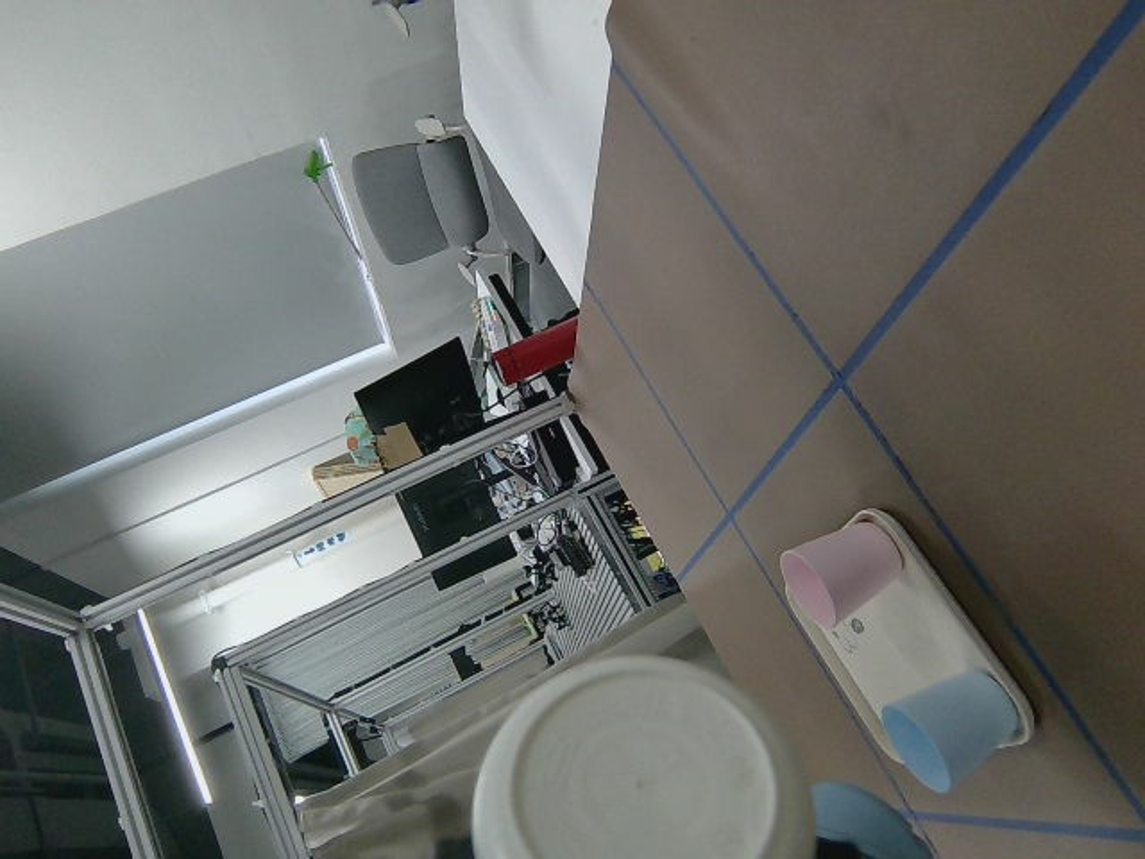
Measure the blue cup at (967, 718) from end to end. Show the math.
True span ≈ 10.3 cm
Opposite edges: (902, 757), (1007, 695)
Span in the image = √((1007 - 902)² + (757 - 695)²) = 122 px
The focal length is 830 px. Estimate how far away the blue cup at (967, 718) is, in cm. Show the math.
Distance = focal length · true span / span in the image = 830 · 10.3 / 122 = 70.1 cm
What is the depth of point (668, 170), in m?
0.82
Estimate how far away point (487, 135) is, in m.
1.69
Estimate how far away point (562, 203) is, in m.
1.45
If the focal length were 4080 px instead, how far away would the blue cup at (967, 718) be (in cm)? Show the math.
Distance = focal length · true span / span in the image = 4080 · 10.3 / 122 = 344.5 cm
